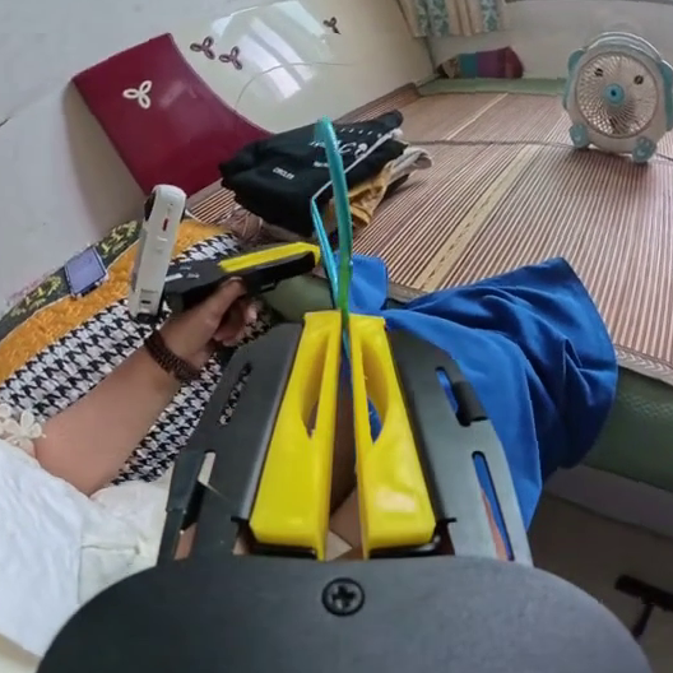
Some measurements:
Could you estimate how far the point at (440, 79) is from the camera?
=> 179.2 centimeters
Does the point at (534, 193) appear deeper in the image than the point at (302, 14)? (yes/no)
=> No
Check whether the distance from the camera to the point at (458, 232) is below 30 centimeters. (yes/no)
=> No
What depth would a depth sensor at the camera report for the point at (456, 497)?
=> 6.4 centimeters
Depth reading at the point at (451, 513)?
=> 6.2 centimeters
